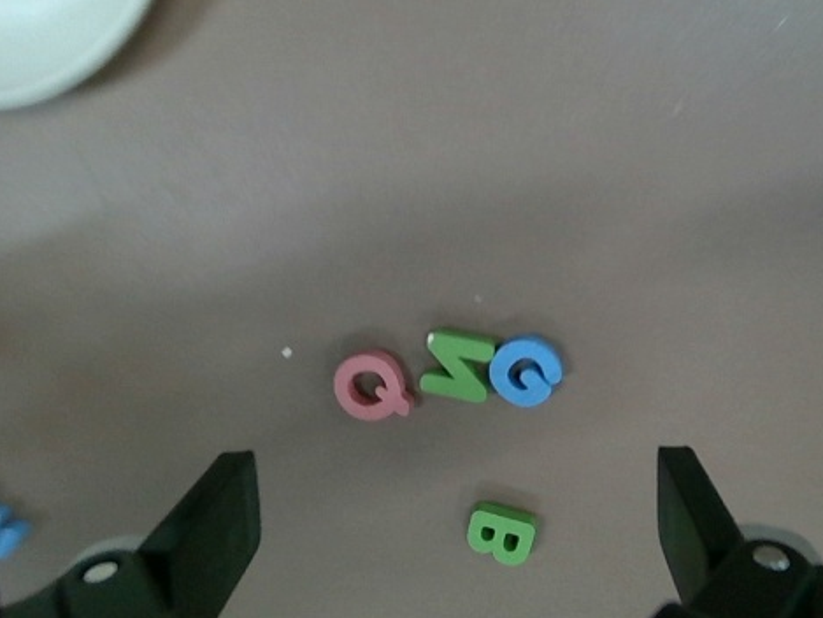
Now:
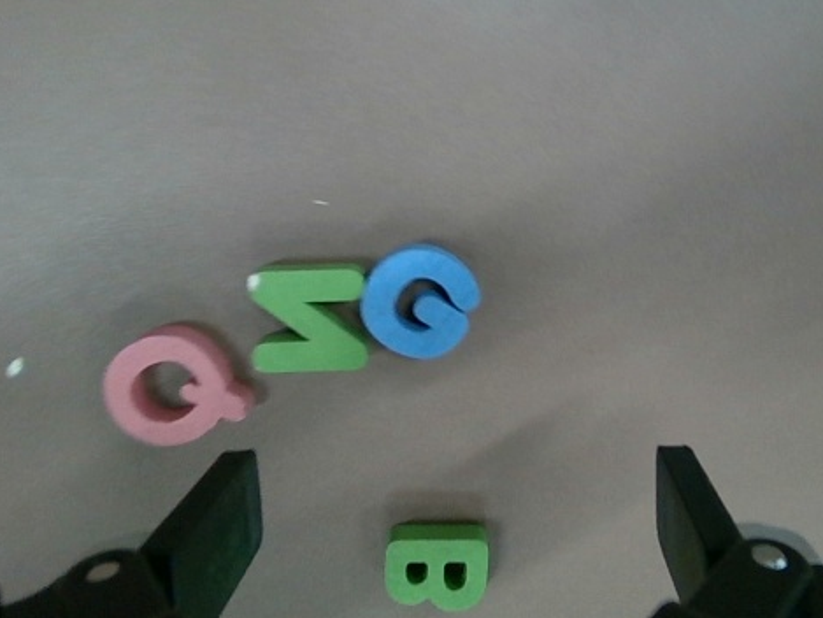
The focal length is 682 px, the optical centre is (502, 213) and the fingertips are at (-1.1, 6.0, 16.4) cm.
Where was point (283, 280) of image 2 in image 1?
[447, 340]
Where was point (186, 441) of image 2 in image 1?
[372, 420]
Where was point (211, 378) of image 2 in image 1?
[393, 386]
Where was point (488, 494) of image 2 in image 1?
[542, 497]
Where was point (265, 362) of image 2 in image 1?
[426, 385]
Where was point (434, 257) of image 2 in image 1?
[538, 347]
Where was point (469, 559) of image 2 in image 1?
[521, 534]
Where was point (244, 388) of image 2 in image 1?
[410, 397]
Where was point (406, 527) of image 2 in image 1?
[486, 504]
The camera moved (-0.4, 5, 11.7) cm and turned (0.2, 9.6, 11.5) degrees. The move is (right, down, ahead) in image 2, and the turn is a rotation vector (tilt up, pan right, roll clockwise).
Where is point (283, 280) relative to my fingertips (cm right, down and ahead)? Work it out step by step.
In image 1: (447, 340)
Lens distortion: small
Without the rotation = (447, 340) rotated by (-0.2, -9.6, -11.5) degrees = (358, 366)
Parallax in y = 366 - 280 = 86 px
Pixels from centre = 366 - 213 = 153 px
Depth = (focal length × move down - pixels from centre × move ahead) / parallax = (682 × 5 - 153 × 11.7) / 86 = (3410 - 1790.1) / 86 = 1619.9 / 86 = 18.8 cm
Right of the camera = (x - centre x) × depth / focal length = (283 - 502) × 18.8 / 682 = -6.0 cm
Down from the camera = (y - centre y) × depth / focal length = (280 - 213) × 18.8 / 682 = 1.8 cm
From the fingertips = (right, down, depth) - fingertips = (-6.0, 1.8, 18.8) - (-1.1, 6.0, 16.4) = (-4.9, -4.2, 2.4) cm
Between the fingers? no
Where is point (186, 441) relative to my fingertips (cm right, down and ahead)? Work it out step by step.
In image 1: (372, 420)
Lens distortion: small
Without the rotation = (372, 420) rotated by (-0.2, -9.6, -11.5) degrees = (296, 466)
Parallax in x = 296 - 186 = 110 px
Pixels from centre = 296 - 502 = -206 px
Depth = (focal length × move right - pixels from centre × move ahead) / parallax = (682 × (-0.4) - (-206) × 11.7) / 110 = (-272.8 - (-2410.2)) / 110 = 2137.4 / 110 = 19.4 cm
Right of the camera = (x - centre x) × depth / focal length = (186 - 502) × 19.4 / 682 = -9.0 cm
Down from the camera = (y - centre y) × depth / focal length = (441 - 213) × 19.4 / 682 = 6.5 cm
From the fingertips = (right, down, depth) - fingertips = (-9.0, 6.5, 19.4) - (-1.1, 6.0, 16.4) = (-7.9, 0.5, 3.0) cm
Between the fingers? no
